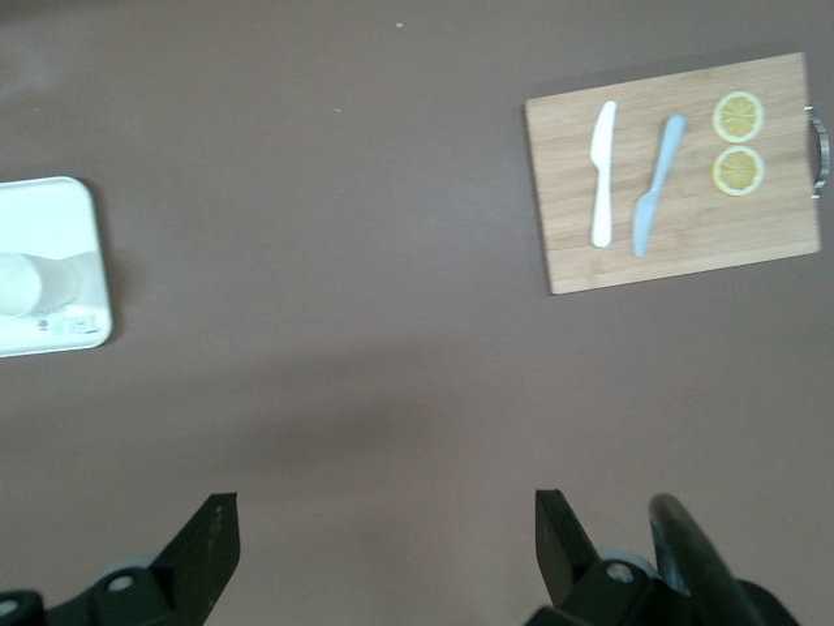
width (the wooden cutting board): 12.8 inches.
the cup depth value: 23.6 inches.
